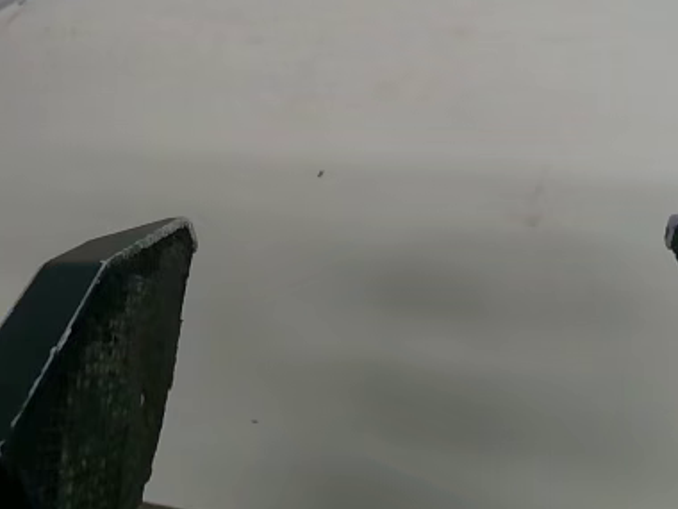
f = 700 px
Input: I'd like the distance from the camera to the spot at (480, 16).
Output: Its depth is about 232 mm.
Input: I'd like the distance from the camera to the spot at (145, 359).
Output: Its depth is about 83 mm.
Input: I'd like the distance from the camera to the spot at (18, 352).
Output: Its depth is about 63 mm.
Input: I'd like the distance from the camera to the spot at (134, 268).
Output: Its depth is about 80 mm.
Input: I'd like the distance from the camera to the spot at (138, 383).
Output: Its depth is about 80 mm.
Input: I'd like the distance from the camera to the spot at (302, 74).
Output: Its depth is about 227 mm.
